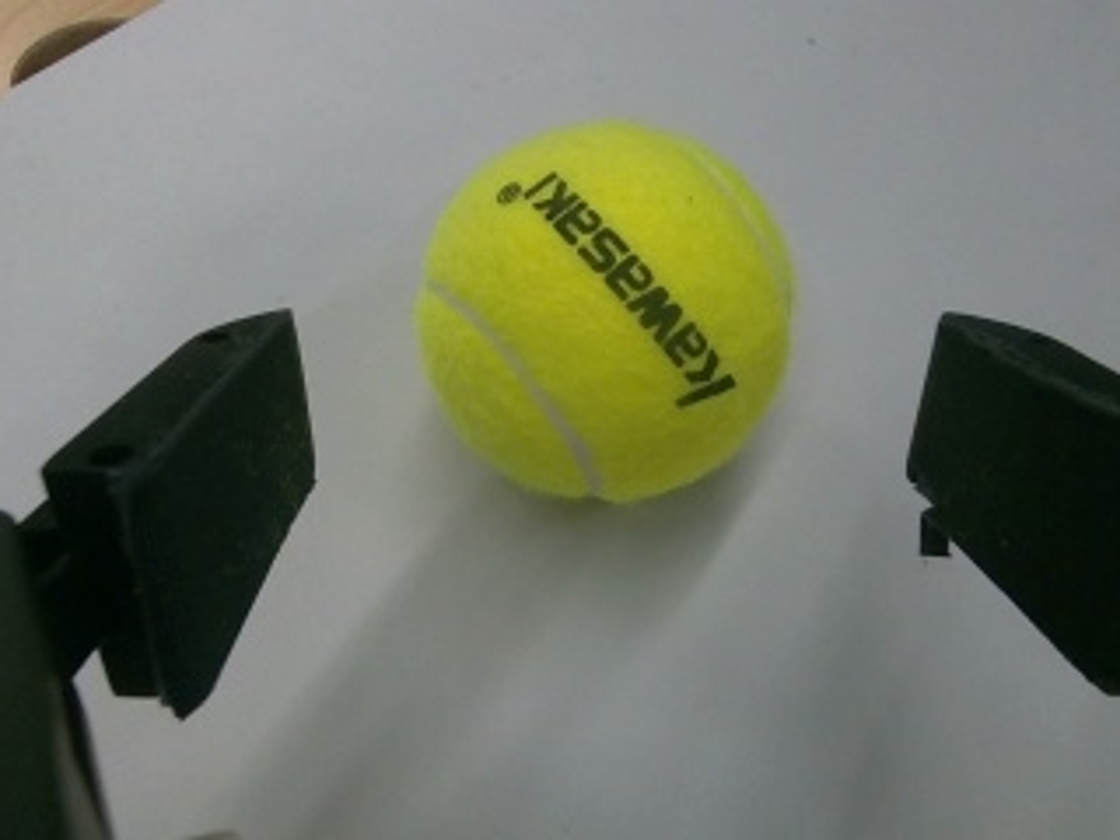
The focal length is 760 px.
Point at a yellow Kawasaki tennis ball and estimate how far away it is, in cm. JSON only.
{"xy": [607, 292], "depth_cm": 10.8}
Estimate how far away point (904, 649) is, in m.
0.148
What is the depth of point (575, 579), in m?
0.149
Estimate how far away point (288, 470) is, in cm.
9.6
